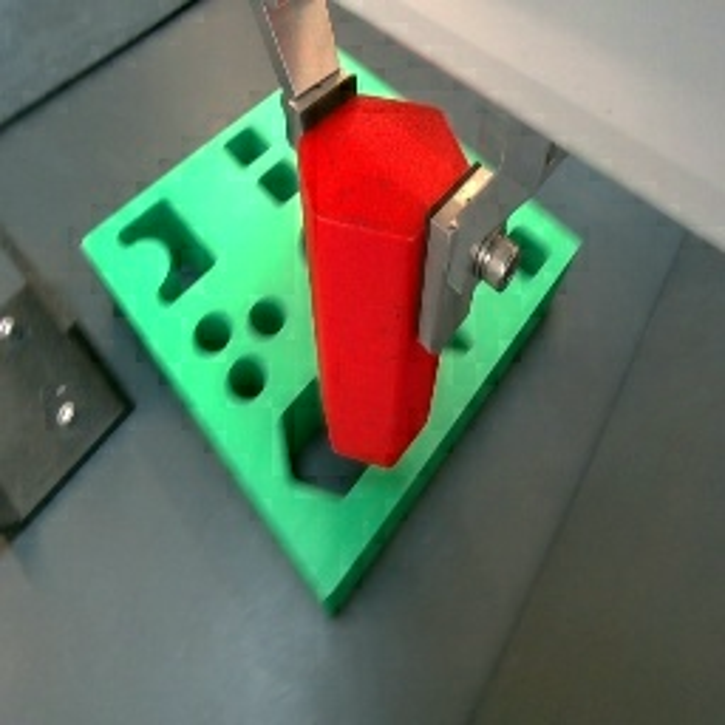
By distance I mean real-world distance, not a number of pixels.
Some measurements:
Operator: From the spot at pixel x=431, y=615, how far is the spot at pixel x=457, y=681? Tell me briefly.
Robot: Around 0.027 m, point to point.
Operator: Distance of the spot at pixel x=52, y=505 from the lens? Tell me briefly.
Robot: Somewhere near 0.262 m.
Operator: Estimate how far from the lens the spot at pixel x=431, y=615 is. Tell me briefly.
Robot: I'd say 0.243 m.
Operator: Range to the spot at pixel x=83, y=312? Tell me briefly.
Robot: The depth is 0.318 m.
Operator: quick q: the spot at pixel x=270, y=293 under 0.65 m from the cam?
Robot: yes
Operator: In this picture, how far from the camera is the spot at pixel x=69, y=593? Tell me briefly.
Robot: Somewhere near 0.243 m.
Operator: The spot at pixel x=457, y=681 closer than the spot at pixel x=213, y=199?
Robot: yes
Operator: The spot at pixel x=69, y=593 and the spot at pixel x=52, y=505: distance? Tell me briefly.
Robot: Somewhere around 0.043 m.
